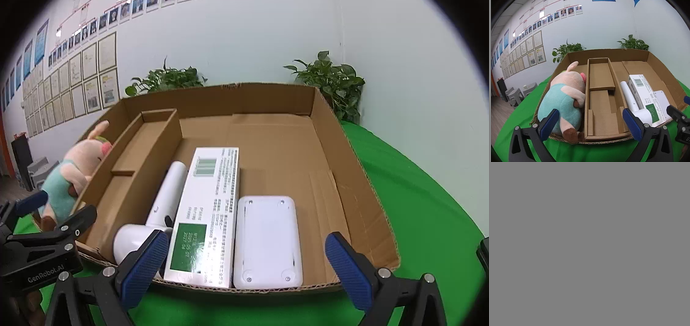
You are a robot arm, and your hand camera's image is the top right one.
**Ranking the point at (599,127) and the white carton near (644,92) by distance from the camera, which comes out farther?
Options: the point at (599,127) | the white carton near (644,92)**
the white carton near (644,92)

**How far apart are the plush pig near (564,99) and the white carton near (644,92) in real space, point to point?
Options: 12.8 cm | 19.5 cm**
19.5 cm

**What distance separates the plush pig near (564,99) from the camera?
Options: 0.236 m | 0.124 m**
0.124 m

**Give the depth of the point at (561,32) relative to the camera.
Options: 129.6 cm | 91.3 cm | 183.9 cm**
91.3 cm

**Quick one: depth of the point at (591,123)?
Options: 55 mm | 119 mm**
119 mm

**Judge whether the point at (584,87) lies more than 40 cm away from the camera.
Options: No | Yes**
No

